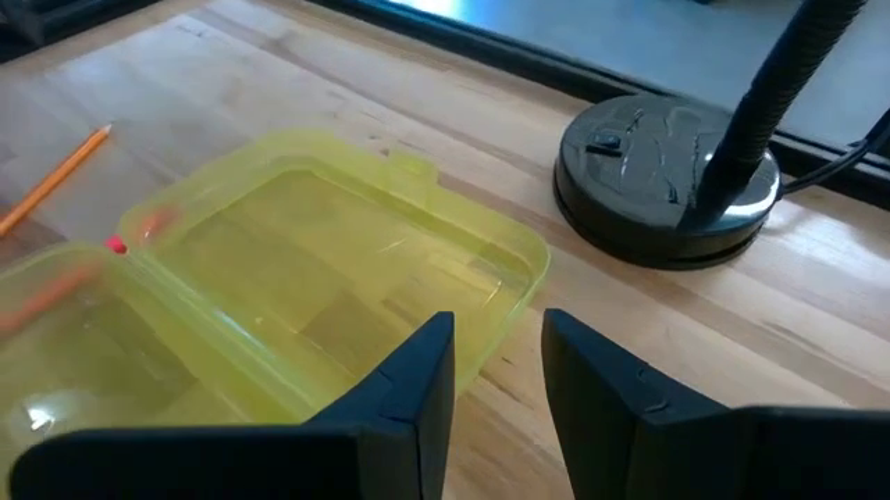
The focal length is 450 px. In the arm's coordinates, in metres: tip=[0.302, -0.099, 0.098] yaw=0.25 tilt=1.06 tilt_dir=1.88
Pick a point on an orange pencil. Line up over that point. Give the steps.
Orange pencil: pixel (98, 138)
Going straight down, the gripper lands at: (505, 460)
Gap right in the picture ≈ -0.304 m
Gap up in the picture ≈ 0.241 m
Picture right, in the arm's axes = (cos(yaw), sin(yaw)) = (cos(0.25), sin(0.25)) = (0.969, 0.247)
Picture up, in the arm's axes = (-sin(yaw), cos(yaw)) = (-0.247, 0.969)
Move = gap right × picture right + gap up × picture up = -0.304 × (0.969, 0.247) + 0.241 × (-0.247, 0.969) = (-0.354, 0.158) m
Goal = tip + move = (0.302, -0.099) + (-0.354, 0.158) = (-0.052, 0.059) m
Length of the move = √((-0.354)² + 0.158²) = 0.388 m
Lined up to begin with (within 0.02 m)? 0.388 ≥ 0.02, so no
